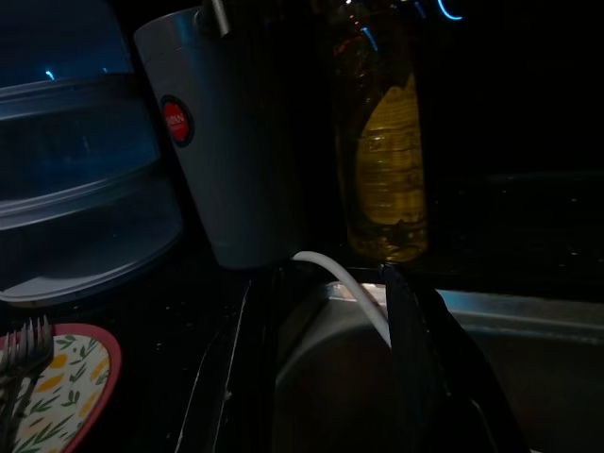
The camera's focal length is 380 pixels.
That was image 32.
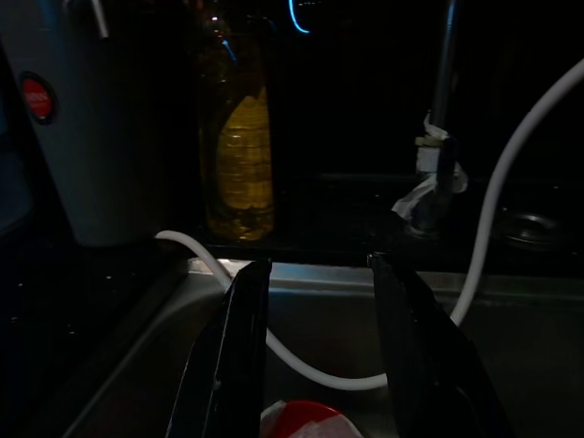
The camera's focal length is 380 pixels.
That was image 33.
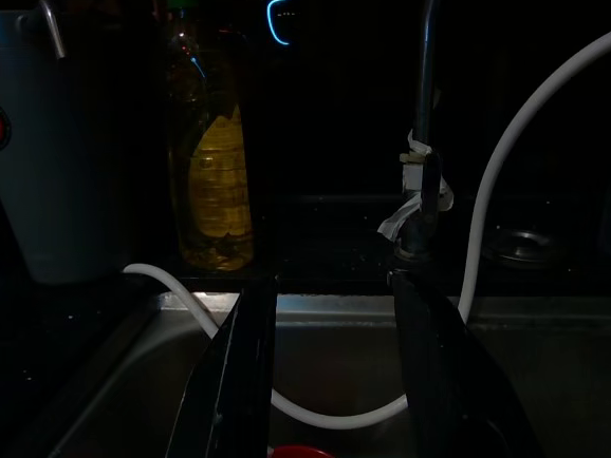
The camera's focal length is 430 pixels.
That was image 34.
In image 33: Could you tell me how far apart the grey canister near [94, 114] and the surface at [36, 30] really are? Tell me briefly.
Roughly 3.1 inches in a straight line.
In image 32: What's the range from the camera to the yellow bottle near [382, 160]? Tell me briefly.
Somewhere near 13.7 inches.
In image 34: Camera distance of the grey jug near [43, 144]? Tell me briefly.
Roughly 14.3 inches.
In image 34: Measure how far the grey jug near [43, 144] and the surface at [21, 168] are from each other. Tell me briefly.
Close to 1.2 inches.
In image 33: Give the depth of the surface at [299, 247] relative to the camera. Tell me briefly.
Around 15.9 inches.
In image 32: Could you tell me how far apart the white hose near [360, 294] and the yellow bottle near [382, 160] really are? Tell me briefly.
I get 4.8 inches.
